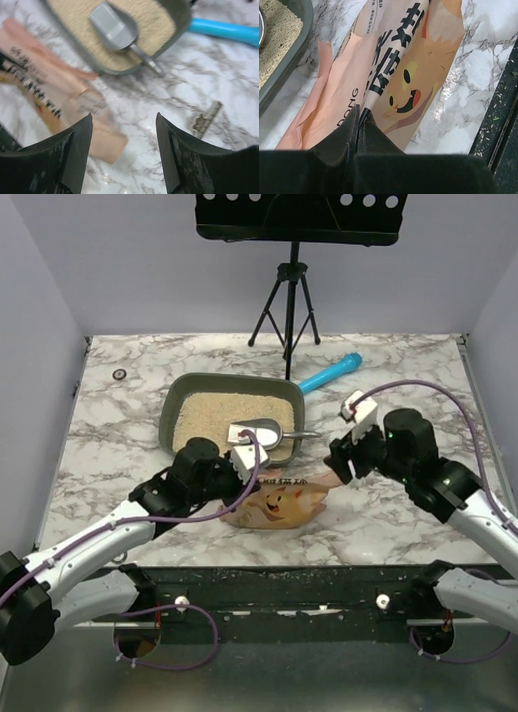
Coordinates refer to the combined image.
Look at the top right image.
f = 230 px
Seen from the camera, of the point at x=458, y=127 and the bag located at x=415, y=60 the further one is the point at x=458, y=127.
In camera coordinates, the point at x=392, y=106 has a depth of 173 millimeters.
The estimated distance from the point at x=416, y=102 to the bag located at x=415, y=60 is 39 millimeters.
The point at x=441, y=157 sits 35 millimeters from the camera.
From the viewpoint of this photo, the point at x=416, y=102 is 200 millimeters away.
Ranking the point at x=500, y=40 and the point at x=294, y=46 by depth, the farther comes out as the point at x=500, y=40.
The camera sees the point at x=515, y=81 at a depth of 308 millimeters.
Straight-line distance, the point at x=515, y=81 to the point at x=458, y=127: 102 millimeters.
